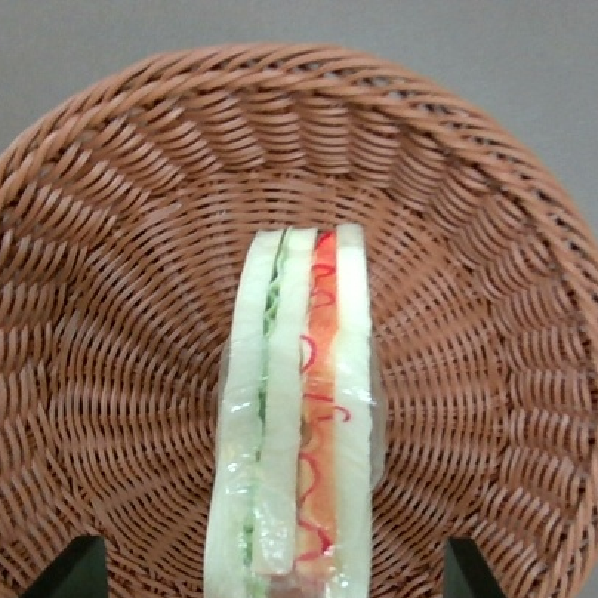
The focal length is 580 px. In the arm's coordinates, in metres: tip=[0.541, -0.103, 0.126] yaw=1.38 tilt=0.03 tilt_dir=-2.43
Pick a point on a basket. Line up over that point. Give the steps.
Basket: pixel (76, 304)
Going straight down, the gripper lands at: (279, 546)
Offset right in the picture ~ -0.105 m
Offset up in the picture ~ 0.065 m
Picture right, in the arm's axes = (cos(yaw), sin(yaw)) = (cos(1.38), sin(1.38)) = (0.190, 0.982)
Picture up, in the arm's axes = (-sin(yaw), cos(yaw)) = (-0.982, 0.190)
Move = offset right * picture right + offset up * picture up = -0.105 * (0.190, 0.982) + 0.065 * (-0.982, 0.190) = (-0.084, -0.091) m
Target = tip + move = (0.541, -0.103) + (-0.084, -0.091) = (0.457, -0.194) m
Distance to move = sqrt((-0.084)**2 + (-0.091)**2) = 0.124 m
Lined up already (within 0.02 m)? 0.124 >= 0.02, so no
